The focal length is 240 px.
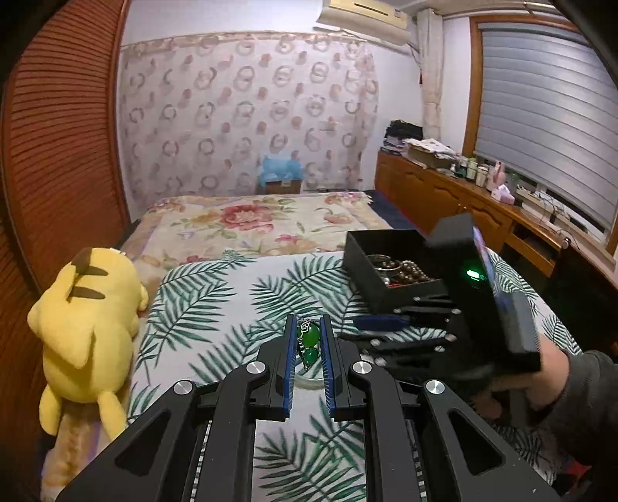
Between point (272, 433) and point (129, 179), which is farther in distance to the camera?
point (129, 179)

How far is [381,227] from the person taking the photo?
1156 mm

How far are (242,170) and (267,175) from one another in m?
0.23

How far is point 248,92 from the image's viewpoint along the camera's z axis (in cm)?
152.7

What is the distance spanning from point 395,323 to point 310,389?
0.10 meters

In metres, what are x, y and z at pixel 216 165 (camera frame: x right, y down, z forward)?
(-0.787, -0.828, 1.796)

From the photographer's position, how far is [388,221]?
1.22 meters

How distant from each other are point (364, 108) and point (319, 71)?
546 millimetres

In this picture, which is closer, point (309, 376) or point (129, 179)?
point (309, 376)

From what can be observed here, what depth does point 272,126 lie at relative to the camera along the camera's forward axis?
1.77 meters

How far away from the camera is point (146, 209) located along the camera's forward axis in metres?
1.77

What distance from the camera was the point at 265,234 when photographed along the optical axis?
39.64 inches

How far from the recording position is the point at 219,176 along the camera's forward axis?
73.19 inches

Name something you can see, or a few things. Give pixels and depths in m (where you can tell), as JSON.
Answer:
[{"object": "yellow plush toy", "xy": [85, 320]}, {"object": "floral blanket", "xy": [251, 220], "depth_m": 1.119}, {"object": "palm-leaf cloth", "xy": [216, 309], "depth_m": 0.275}, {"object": "box", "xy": [359, 251], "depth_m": 0.303}, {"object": "wooden cabinet", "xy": [443, 197], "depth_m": 1.464}, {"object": "green stone pendant", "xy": [309, 338], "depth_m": 0.121}]

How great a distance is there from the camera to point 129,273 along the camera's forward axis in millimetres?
470

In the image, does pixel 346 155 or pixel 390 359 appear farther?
pixel 346 155

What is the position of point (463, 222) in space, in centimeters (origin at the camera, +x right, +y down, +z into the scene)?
(9.0, -2.4, 11.6)

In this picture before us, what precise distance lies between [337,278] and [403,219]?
1047mm
